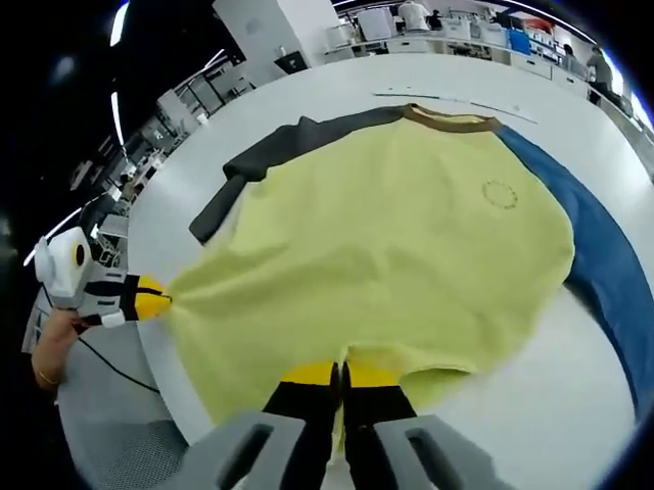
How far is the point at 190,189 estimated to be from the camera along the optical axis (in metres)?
0.37

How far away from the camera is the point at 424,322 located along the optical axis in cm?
11.5

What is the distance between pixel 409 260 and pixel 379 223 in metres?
0.04

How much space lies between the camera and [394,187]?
171mm

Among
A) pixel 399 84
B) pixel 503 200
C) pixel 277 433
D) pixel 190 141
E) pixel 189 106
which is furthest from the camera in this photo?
pixel 189 106

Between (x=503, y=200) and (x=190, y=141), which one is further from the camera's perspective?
(x=190, y=141)

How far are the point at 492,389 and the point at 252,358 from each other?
16.1 centimetres

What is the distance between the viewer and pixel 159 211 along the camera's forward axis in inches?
16.33

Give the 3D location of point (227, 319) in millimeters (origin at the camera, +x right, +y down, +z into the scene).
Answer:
(-96, 49, 166)

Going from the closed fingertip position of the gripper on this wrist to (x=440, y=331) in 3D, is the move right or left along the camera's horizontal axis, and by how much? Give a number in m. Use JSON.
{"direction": "right", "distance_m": 0.048}

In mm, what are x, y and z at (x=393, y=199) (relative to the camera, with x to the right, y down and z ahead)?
(46, -51, 164)

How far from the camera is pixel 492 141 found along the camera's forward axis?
6.31 inches

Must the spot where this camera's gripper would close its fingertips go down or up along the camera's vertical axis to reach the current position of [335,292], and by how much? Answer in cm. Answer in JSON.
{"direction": "up", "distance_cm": 3.5}

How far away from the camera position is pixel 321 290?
0.488ft

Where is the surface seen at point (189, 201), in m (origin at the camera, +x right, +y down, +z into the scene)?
(-0.290, -0.120, 0.337)

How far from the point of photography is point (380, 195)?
0.17 metres

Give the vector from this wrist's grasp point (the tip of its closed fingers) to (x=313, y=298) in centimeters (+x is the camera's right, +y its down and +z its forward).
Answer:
(-2.8, -3.0, 2.0)

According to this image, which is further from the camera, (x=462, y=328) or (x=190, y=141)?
(x=190, y=141)

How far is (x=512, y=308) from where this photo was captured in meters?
0.10

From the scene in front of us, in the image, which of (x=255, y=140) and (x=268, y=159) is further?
(x=255, y=140)

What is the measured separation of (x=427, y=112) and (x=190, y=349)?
39.6cm

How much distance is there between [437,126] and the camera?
0.19 m

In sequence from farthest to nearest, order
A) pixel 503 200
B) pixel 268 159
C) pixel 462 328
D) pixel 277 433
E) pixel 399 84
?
pixel 399 84 > pixel 268 159 > pixel 503 200 > pixel 462 328 > pixel 277 433

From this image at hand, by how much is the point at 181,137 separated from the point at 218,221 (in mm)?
5940

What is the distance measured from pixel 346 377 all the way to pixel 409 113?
0.30 m

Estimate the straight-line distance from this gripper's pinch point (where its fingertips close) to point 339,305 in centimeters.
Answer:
3.1

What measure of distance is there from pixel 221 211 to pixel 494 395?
33.2 centimetres
